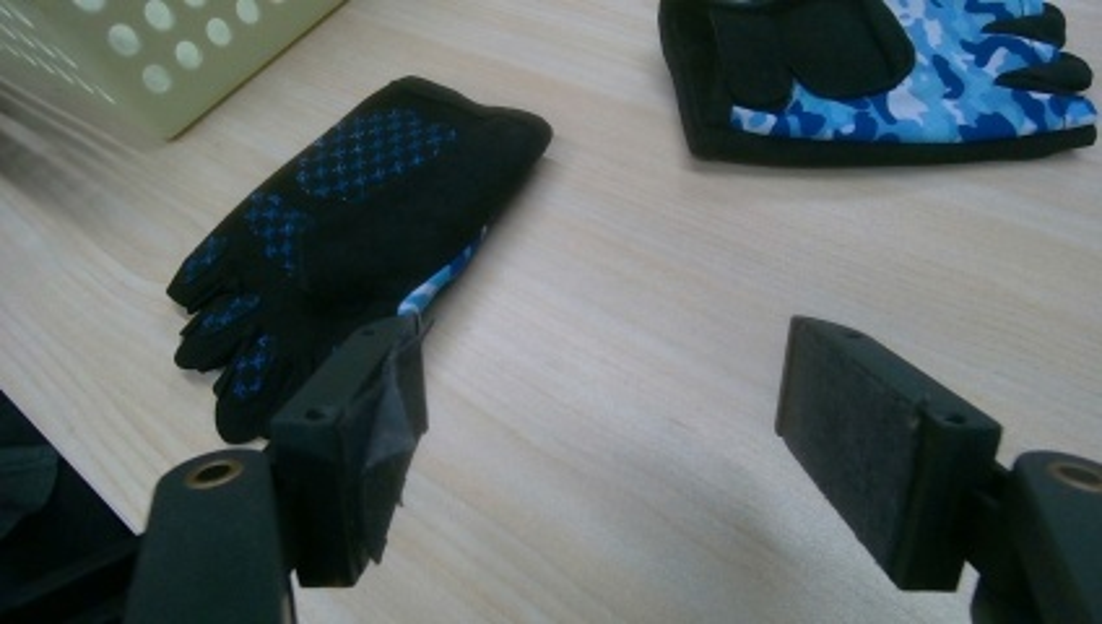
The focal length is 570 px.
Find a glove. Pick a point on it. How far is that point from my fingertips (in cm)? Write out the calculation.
Where the fingertips would meet: at (594, 344), depth ~ 11.2 cm
Glove: at (333, 253), depth ~ 15.8 cm
Ahead = object depth - fingertip depth = 15.8 - 11.2 = 4.6 cm
Right of the fingertips ~ -6.9 cm
Down from the fingertips ~ -2.3 cm
Distance = sqrt(ahead**2 + right**2 + down**2) = sqrt(4.6**2 + (-6.9)**2 + (-2.3)**2) = 8.6 cm
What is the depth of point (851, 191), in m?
0.17
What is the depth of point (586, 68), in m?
0.21
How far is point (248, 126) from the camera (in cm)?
22.1
